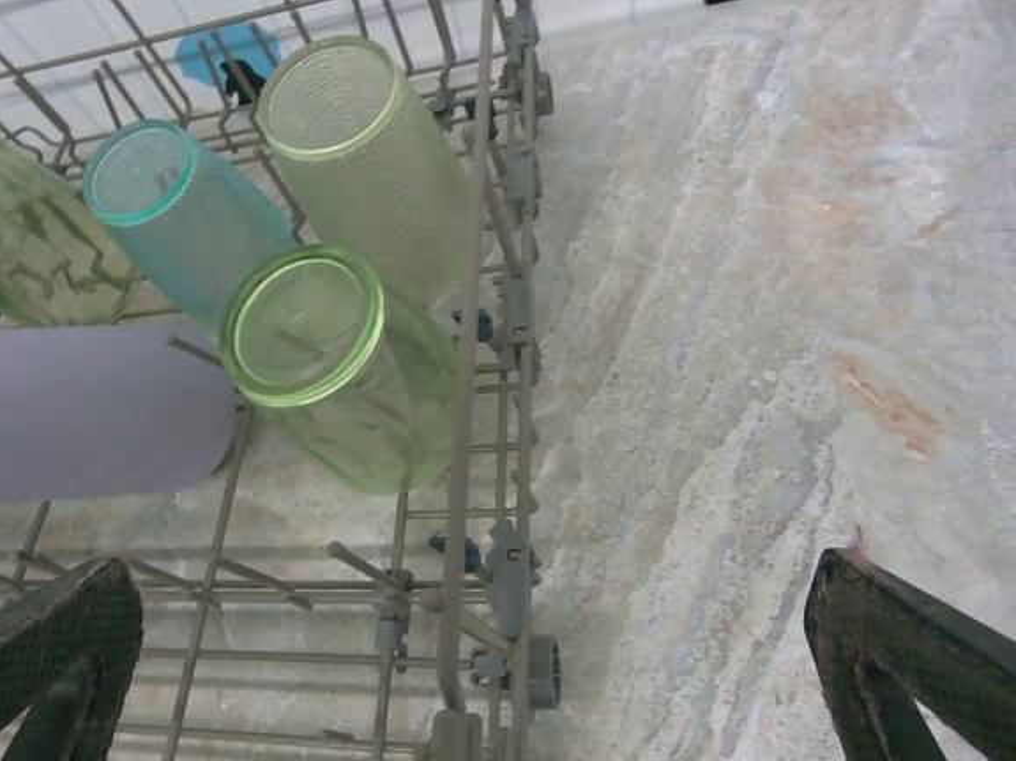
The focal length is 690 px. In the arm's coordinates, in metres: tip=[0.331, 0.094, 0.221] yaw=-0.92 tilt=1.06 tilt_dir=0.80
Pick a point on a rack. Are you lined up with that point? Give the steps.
Rack: pixel (421, 647)
Going straight down, the gripper lands at: (615, 721)
Gap right in the image ≈ -0.078 m
Gap up in the image ≈ 0.031 m
Image right, in the arm's axes = (cos(yaw), sin(yaw)) = (cos(-0.92), sin(-0.92)) = (0.606, -0.796)
Image up, in the arm's axes = (-sin(yaw), cos(yaw)) = (0.796, 0.606)
Move = gap right × image right + gap up × image up = -0.078 × (0.606, -0.796) + 0.031 × (0.796, 0.606) = (-0.023, 0.081) m
Goal = tip + move = (0.331, 0.094) + (-0.023, 0.081) = (0.308, 0.175) m
Distance to move = √((-0.023)² + 0.081²) = 0.084 m
Lined up (within 0.02 m)? 0.084 ≥ 0.02, so no
